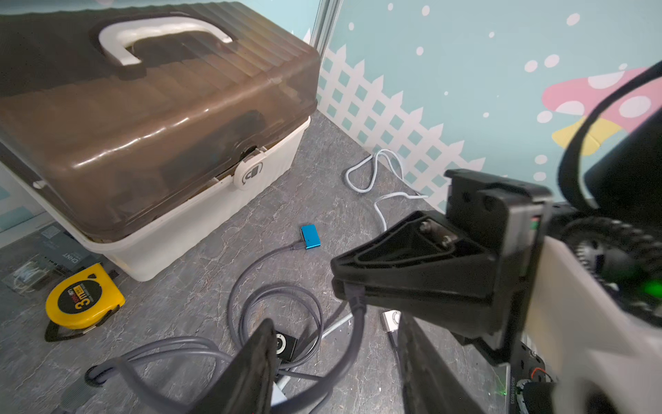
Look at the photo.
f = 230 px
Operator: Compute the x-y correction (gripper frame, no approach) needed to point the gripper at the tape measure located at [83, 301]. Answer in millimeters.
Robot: The gripper should go 283 millimeters left and 124 millimeters down.
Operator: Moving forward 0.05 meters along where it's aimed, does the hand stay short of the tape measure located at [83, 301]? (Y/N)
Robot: Y
